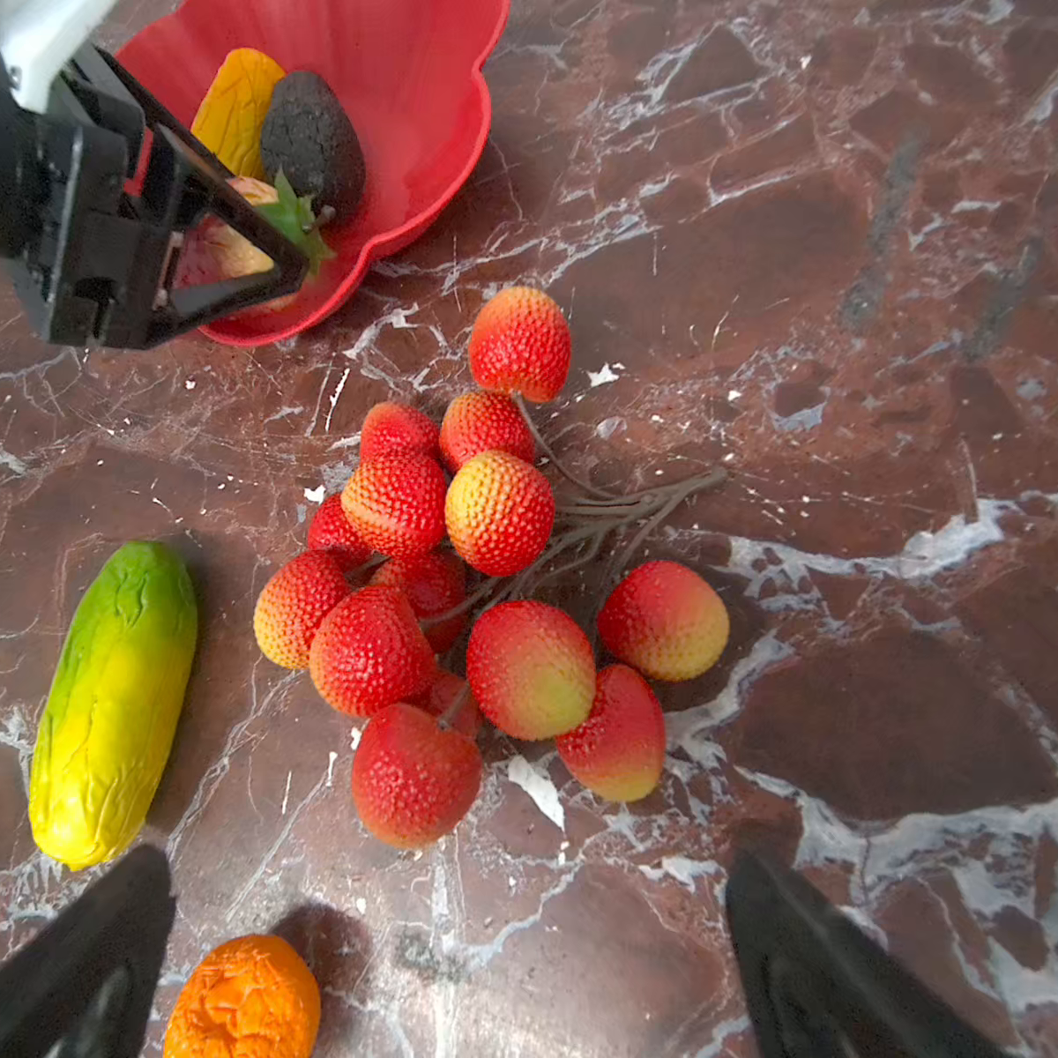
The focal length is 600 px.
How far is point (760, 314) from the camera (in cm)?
24.3
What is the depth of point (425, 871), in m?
0.22
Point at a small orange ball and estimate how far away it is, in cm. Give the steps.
Pixel: (247, 997)
Opposite edges: (179, 996), (320, 996)
Size in the image = 320 - 179 = 141 px
Actual size ~ 4.6 cm
Depth = focal length * actual size / size in the image = 600 * 4.6 / 141 = 19.6 cm
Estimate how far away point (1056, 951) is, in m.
0.17
